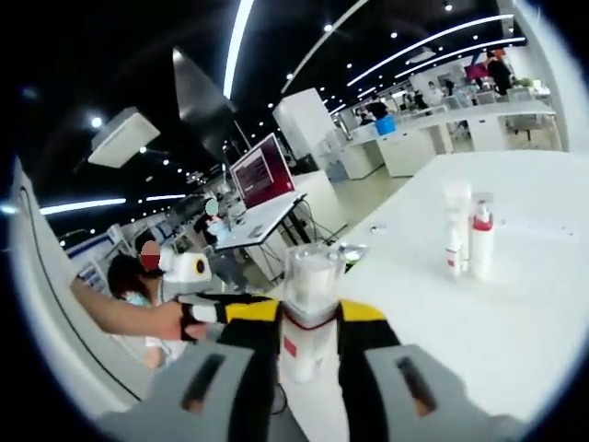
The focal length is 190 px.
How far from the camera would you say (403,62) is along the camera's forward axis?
3.74m

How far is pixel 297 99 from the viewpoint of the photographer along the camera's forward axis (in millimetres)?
4255

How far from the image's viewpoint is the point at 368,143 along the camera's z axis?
3689 mm

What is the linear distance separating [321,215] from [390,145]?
5.380ft

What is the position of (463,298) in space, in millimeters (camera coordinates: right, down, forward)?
(276, 147, 235)

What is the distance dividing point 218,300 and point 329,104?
19.037 ft

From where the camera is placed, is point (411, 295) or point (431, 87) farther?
point (431, 87)

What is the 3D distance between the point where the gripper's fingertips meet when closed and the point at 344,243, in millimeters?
509

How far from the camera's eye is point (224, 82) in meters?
2.20

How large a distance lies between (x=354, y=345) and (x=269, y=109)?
5.63m

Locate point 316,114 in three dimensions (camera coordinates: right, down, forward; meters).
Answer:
(0.215, -2.554, 4.419)

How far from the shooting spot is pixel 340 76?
428.4cm

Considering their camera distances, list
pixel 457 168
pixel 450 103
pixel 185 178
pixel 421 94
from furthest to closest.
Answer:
pixel 185 178
pixel 421 94
pixel 450 103
pixel 457 168

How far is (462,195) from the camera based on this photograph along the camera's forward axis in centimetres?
22.9

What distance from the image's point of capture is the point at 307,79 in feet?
12.84

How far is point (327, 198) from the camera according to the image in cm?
222.7

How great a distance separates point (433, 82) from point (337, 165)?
372.1cm

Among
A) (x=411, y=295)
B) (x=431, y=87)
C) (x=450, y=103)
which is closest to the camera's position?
(x=411, y=295)

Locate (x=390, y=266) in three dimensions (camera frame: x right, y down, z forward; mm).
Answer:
(199, 122, 423)

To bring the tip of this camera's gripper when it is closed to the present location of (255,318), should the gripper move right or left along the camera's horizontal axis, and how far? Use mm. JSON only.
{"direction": "left", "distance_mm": 38}

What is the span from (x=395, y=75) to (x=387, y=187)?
436.3 cm

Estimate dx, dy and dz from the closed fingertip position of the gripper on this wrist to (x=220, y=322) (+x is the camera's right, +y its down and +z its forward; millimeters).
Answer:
(-123, 82, 75)

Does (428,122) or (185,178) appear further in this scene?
(185,178)

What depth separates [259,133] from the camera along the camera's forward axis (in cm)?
533.2

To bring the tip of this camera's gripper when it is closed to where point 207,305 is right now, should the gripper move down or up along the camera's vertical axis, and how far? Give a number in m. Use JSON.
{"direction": "down", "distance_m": 0.061}

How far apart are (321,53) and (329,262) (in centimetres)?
431.9

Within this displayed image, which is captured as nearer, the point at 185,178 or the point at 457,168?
the point at 457,168
